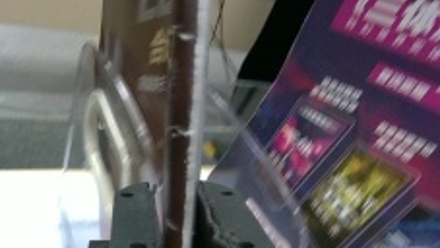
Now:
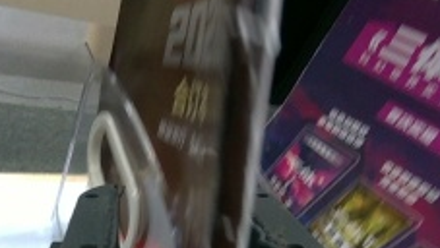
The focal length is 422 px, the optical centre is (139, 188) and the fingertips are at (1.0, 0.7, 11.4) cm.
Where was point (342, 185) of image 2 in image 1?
[338, 150]
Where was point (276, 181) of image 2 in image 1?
[274, 155]
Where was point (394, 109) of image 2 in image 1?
[384, 70]
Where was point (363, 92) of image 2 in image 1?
[353, 57]
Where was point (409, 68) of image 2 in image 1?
[396, 27]
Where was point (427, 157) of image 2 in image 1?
[420, 113]
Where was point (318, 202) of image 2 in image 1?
[317, 170]
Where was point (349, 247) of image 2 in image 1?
[350, 210]
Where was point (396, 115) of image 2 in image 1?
[386, 75]
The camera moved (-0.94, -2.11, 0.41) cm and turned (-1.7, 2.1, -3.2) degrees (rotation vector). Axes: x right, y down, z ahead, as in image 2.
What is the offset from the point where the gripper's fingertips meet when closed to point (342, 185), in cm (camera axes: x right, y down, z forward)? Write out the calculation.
In image 1: (338, 150)
Lens distortion: small
With the camera's turn undone = (338, 150) rotated by (1.7, -2.1, 3.2) degrees = (322, 149)
Shift in y = 149 - 185 = -36 px
Pixels from centre = 149 - 188 = -39 px
Depth = (focal length · move down - pixels from centre · move ahead) / shift = (422 · (-2.11) - (-39) · 0.41) / (-36) = (-890.42 - (-15.99)) / (-36) = -874.43 / (-36) = 24.3 cm
Right of the camera = (x - centre x) · depth / focal length = (342 - 139) · 24.3 / 422 = 11.7 cm
Down from the camera = (y - centre y) · depth / focal length = (185 - 188) · 24.3 / 422 = -0.2 cm
From the fingertips = (right, down, depth) - fingertips = (11.7, -0.2, 24.3) - (1.0, 0.7, 11.4) = (10.7, -0.9, 12.9) cm
Between the fingers? no
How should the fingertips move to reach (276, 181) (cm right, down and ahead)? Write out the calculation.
In image 1: (274, 155)
Lens distortion: small
With the camera's turn undone = (274, 155) rotated by (1.7, -2.1, 3.2) degrees = (259, 150)
Shift in y = 150 - 181 = -31 px
Pixels from centre = 150 - 188 = -38 px
Depth = (focal length · move down - pixels from centre · move ahead) / shift = (422 · (-2.11) - (-38) · 0.41) / (-31) = (-890.42 - (-15.58)) / (-31) = -874.84 / (-31) = 28.2 cm
Right of the camera = (x - centre x) · depth / focal length = (276 - 139) · 28.2 / 422 = 9.2 cm
Down from the camera = (y - centre y) · depth / focal length = (181 - 188) · 28.2 / 422 = -0.5 cm
From the fingertips = (right, down, depth) - fingertips = (9.2, -0.5, 28.2) - (1.0, 0.7, 11.4) = (8.2, -1.2, 16.8) cm
Between the fingers? no
